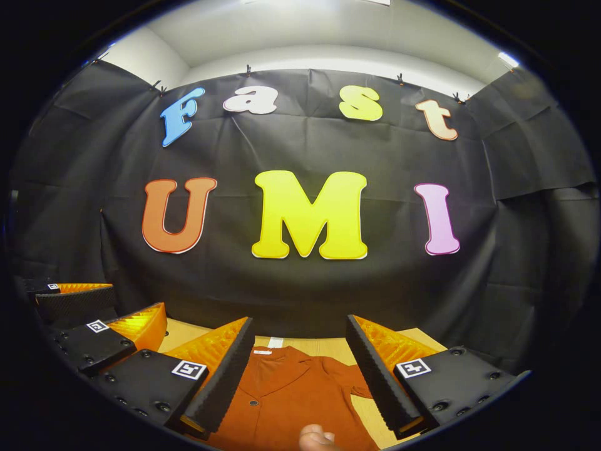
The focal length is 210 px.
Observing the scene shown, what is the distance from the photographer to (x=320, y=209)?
582 millimetres

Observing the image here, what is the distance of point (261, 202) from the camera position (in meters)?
0.58

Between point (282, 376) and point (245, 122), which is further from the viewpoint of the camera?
point (245, 122)

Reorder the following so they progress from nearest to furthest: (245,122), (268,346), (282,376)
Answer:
(282,376)
(268,346)
(245,122)

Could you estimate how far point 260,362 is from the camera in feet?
1.35

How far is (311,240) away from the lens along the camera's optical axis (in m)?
0.57

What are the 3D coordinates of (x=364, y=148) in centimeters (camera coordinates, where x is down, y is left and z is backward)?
(-30.8, -22.4, -63.5)

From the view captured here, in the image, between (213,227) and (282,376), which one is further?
(213,227)

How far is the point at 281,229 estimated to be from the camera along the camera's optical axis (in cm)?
57.1

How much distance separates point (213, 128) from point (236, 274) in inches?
23.53

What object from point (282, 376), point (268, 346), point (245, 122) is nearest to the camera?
point (282, 376)

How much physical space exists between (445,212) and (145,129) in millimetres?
1312

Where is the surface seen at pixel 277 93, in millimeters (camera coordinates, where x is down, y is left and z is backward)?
(-638, 97, -684)

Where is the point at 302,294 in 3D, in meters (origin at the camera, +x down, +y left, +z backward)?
(0.230, -0.006, -0.560)

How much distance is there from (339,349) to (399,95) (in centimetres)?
120.2

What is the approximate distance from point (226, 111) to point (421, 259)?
939 millimetres

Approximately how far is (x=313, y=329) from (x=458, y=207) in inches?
28.26

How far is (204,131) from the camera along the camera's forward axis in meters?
0.62

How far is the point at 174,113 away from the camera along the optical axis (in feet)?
2.12

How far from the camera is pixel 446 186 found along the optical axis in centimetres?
60.5

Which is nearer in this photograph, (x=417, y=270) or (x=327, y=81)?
(x=417, y=270)

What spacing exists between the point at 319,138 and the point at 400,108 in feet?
1.49

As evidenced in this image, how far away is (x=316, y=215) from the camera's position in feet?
1.90
